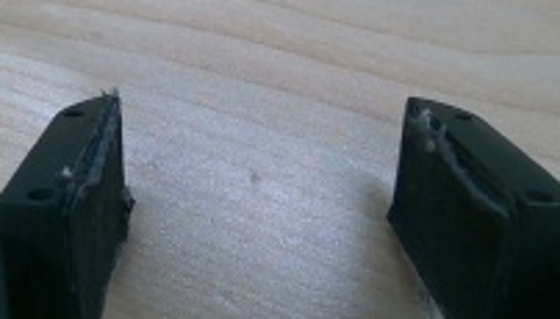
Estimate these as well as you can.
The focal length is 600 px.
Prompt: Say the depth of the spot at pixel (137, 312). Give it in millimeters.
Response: About 99 millimeters.

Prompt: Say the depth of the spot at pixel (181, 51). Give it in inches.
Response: I'd say 4.9 inches.

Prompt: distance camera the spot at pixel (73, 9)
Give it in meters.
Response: Roughly 0.125 meters.

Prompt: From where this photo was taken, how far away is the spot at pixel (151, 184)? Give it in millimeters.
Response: The spot at pixel (151, 184) sits about 109 millimeters away.

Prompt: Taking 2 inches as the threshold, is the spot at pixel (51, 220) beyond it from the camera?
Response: yep

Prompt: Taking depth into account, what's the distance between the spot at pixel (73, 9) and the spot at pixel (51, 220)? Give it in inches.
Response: 2.9 inches

